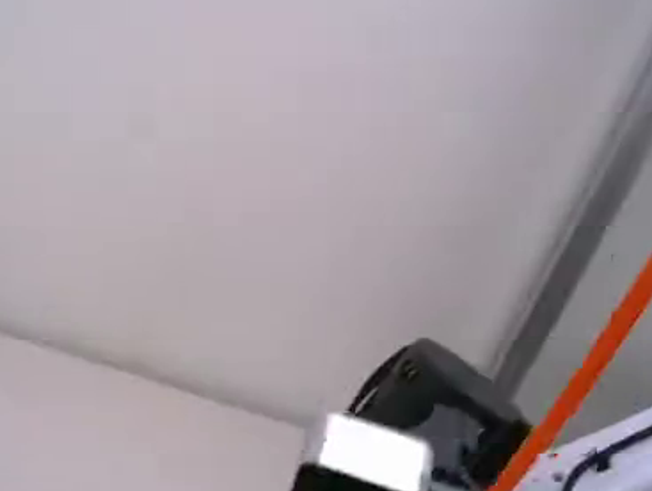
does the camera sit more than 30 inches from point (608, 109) Yep.
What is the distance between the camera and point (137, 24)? 33.4 inches.
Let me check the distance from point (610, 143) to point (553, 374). 12.7 inches.
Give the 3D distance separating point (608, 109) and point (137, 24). 23.3 inches.
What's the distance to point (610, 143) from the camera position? 35.7 inches.
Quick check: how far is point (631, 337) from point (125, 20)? 31.0 inches.
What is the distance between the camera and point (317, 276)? 37.8 inches.
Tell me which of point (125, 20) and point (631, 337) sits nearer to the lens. Point (125, 20).
